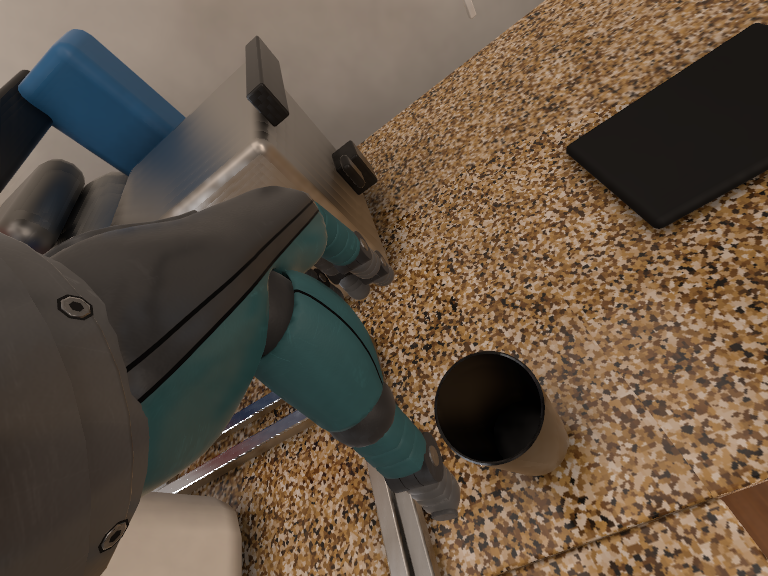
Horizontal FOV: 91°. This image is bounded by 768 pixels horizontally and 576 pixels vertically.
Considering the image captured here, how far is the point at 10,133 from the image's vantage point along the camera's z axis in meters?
0.459

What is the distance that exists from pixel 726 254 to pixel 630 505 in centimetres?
22.6

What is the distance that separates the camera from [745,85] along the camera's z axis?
37.2 cm

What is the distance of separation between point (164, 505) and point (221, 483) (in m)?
0.148

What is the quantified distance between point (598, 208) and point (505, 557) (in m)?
0.350

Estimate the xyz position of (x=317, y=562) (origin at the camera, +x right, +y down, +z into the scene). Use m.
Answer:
(-0.069, 0.285, 0.391)

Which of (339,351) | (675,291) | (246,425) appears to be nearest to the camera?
(339,351)

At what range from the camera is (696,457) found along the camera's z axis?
0.904 feet

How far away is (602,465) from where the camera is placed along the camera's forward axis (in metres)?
0.303

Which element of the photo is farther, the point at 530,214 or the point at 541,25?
the point at 541,25

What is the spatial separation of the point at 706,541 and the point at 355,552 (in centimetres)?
28.9

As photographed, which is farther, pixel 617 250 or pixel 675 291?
pixel 617 250

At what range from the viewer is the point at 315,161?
1.576 ft

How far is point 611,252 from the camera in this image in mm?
380

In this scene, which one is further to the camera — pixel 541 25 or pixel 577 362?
pixel 541 25

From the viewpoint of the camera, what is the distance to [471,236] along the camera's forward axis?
0.486 meters

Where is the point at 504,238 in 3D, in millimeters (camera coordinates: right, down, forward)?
(146, -60, 457)

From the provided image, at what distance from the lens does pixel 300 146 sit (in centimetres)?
45.8

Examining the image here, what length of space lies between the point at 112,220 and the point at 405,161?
440 millimetres

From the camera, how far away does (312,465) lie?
450 mm

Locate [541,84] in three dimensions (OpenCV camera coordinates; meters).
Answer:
(0.230, -0.298, 0.551)

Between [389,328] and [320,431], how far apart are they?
0.154 m

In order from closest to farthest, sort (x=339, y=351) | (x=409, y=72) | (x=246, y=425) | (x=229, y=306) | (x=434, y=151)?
(x=229, y=306) → (x=339, y=351) → (x=246, y=425) → (x=434, y=151) → (x=409, y=72)
